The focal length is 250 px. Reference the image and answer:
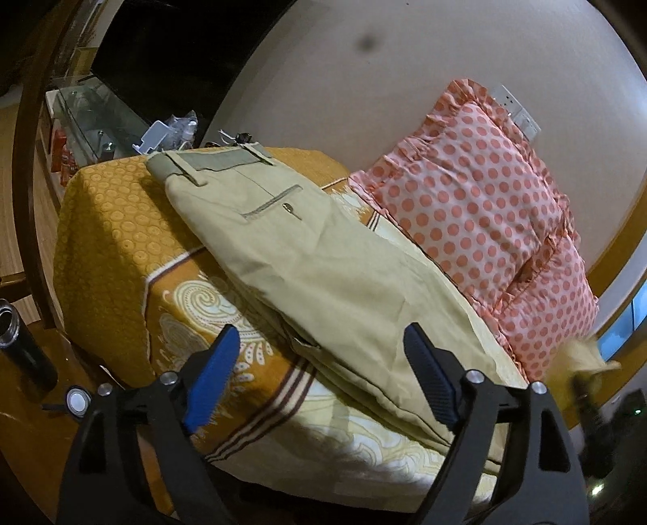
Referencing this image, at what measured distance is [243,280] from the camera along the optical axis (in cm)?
13.5

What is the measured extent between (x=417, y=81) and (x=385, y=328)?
0.66m

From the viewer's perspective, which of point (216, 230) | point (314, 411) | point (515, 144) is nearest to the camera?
point (314, 411)

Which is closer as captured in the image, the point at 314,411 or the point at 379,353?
the point at 314,411

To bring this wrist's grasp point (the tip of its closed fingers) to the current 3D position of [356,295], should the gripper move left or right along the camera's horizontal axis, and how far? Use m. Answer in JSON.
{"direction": "right", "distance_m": 0.027}

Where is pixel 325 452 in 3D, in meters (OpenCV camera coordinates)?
(0.002, 0.109, 0.114)

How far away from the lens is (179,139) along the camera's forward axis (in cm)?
49.2

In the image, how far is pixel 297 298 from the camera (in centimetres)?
14.3

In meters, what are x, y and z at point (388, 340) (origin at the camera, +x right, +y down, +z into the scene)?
(0.051, 0.059, 0.182)

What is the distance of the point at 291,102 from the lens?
0.62 m

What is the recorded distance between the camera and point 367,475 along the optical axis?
114 mm

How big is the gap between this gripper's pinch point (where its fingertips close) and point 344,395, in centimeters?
5.0

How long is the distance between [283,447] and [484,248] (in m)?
0.57

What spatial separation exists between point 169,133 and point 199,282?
0.56 metres

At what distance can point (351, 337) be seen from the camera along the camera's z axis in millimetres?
147

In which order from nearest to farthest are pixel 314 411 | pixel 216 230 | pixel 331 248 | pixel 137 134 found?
pixel 314 411 < pixel 216 230 < pixel 331 248 < pixel 137 134

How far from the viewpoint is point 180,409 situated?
58 millimetres

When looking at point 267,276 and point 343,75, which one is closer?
point 267,276

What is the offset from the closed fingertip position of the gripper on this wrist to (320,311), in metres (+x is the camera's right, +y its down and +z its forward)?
(-0.001, -0.006, 0.019)

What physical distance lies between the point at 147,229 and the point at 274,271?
9.0cm

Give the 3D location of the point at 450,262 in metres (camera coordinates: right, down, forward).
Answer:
(0.289, -0.006, 0.510)

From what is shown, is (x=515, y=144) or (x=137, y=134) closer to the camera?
(x=515, y=144)

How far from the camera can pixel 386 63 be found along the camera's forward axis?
49.8cm

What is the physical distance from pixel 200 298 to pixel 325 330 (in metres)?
0.07

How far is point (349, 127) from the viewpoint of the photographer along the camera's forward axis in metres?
0.61

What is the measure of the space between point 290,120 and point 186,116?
0.31 m

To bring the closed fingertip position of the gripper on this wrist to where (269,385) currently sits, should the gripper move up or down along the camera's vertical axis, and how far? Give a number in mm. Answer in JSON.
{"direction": "down", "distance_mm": 29}
